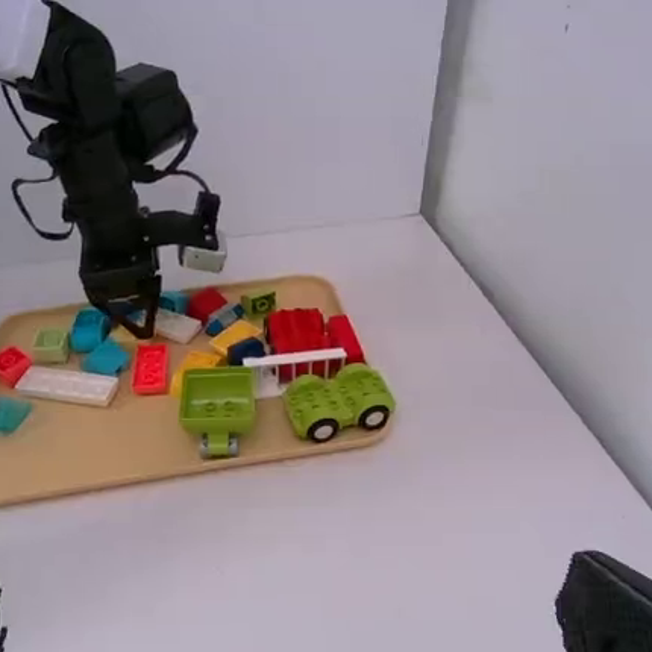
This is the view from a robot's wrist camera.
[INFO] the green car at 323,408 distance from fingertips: 429 mm
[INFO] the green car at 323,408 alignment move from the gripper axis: 36 mm to the right, 185 mm down
